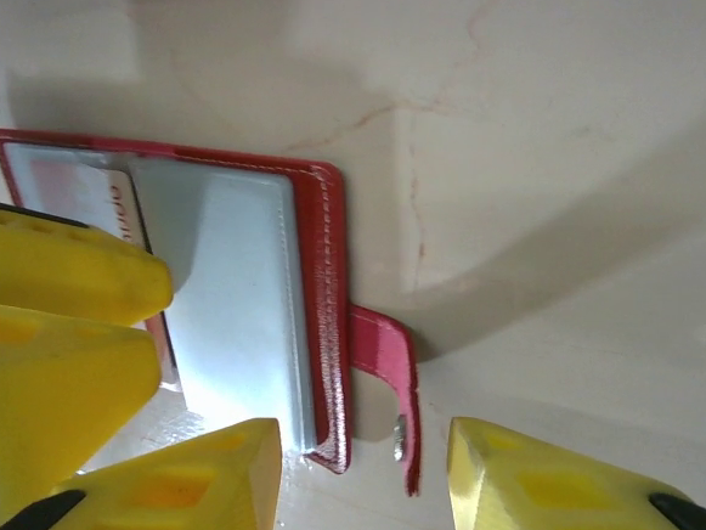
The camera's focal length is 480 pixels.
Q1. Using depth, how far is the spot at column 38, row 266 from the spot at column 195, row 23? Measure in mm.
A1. 82 mm

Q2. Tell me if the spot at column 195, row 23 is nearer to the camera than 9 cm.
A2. no

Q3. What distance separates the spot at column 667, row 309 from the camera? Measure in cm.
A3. 9.4 cm

